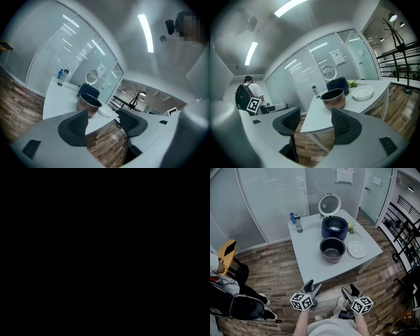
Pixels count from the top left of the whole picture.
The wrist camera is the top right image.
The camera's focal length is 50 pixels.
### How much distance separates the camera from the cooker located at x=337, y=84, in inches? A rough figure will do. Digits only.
21

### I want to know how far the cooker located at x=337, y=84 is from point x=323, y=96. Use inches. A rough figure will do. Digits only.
8

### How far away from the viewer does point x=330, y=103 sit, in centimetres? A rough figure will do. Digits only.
37

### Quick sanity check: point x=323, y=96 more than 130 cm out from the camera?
Nope

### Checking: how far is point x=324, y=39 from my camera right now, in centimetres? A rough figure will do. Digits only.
133

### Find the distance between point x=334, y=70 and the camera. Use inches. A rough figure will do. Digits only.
31

